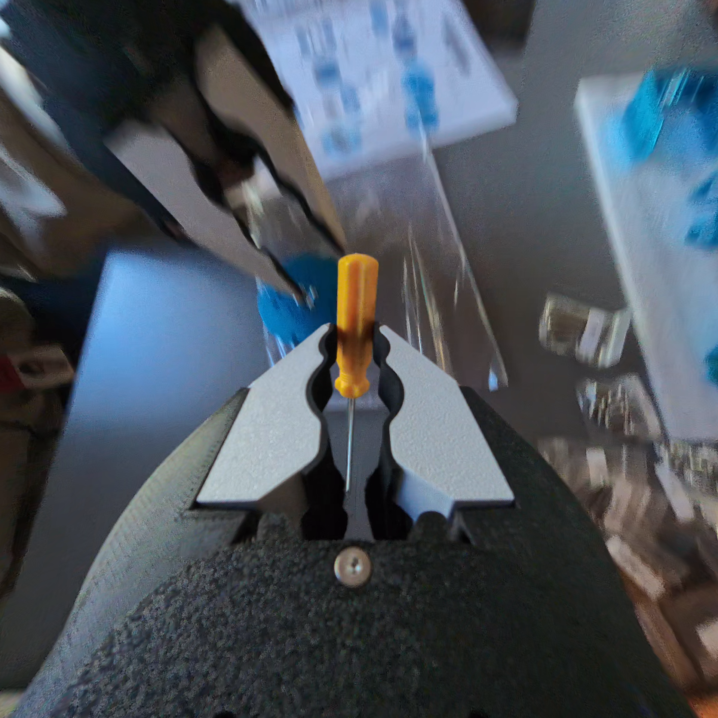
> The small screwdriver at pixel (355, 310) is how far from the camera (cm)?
Approximately 13.5 centimeters.
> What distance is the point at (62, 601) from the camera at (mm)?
Approximately 202 millimeters.
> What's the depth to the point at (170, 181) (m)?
Approximately 0.140 meters.
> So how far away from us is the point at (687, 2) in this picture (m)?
Approximately 0.302 meters.
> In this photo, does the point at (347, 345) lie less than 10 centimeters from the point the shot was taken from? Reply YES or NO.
NO.
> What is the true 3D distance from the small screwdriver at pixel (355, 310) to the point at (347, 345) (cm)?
Approximately 1.8 centimeters.
